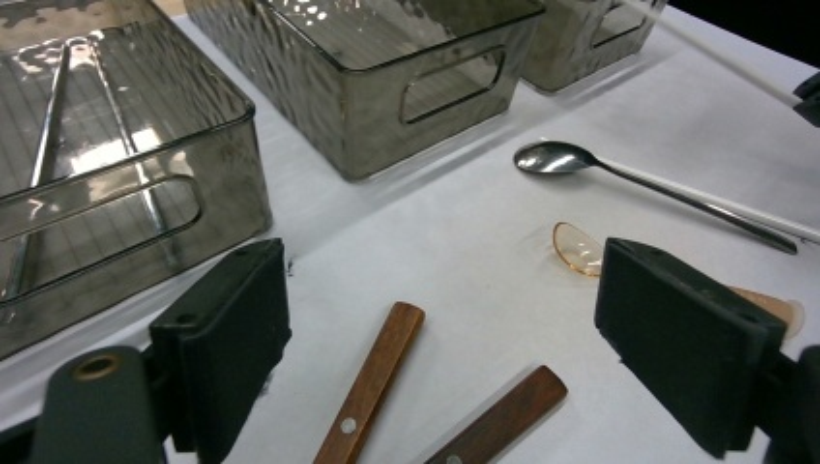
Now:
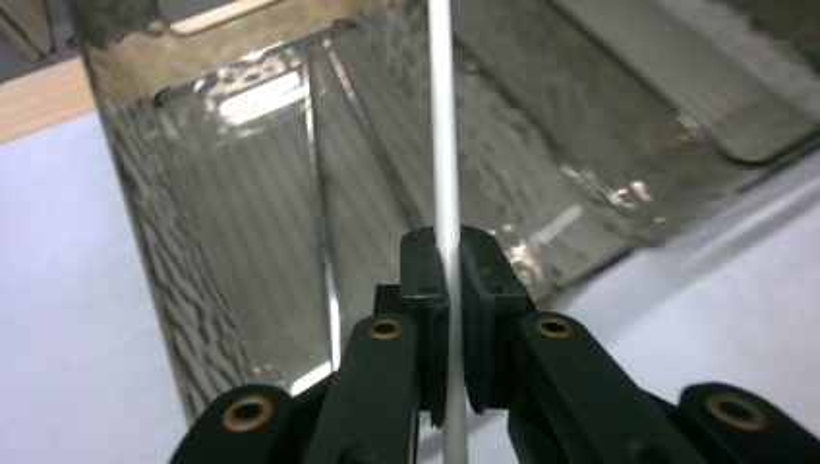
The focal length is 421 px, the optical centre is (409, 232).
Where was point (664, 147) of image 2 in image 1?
[320, 78]
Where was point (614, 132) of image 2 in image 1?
[301, 80]
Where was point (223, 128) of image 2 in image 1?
out of view
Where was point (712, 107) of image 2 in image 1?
[425, 88]
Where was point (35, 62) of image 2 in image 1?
out of view
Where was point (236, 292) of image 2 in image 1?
out of view
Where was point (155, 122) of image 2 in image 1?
out of view
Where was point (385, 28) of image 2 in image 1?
[135, 22]
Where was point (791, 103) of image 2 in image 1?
[483, 86]
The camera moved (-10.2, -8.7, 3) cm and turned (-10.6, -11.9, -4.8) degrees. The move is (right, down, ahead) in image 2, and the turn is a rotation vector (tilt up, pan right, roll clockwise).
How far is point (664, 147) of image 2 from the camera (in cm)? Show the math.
Match in image 1: (320, 78)
Lens distortion: small
Without the rotation = (320, 78) rotated by (10.6, 11.9, 4.8) degrees = (422, -18)
Disparity in x = 422 - 664 = -242 px
Pixels from centre = 422 - 409 = 13 px
Depth = (focal length * move right - pixels from centre * move ahead) / disparity = (421 * (-10.2) - 13 * 3) / (-242) = (-4294.2 - 39) / (-242) = -4333.2 / (-242) = 17.9 cm
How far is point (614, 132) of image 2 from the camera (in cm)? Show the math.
Match in image 1: (301, 80)
Lens distortion: small
Without the rotation = (301, 80) rotated by (10.6, 11.9, 4.8) degrees = (402, -15)
Disparity in x = 402 - 614 = -212 px
Pixels from centre = 402 - 409 = -7 px
Depth = (focal length * move right - pixels from centre * move ahead) / disparity = (421 * (-10.2) - (-7) * 3) / (-212) = (-4294.2 - (-21)) / (-212) = -4273.2 / (-212) = 20.2 cm
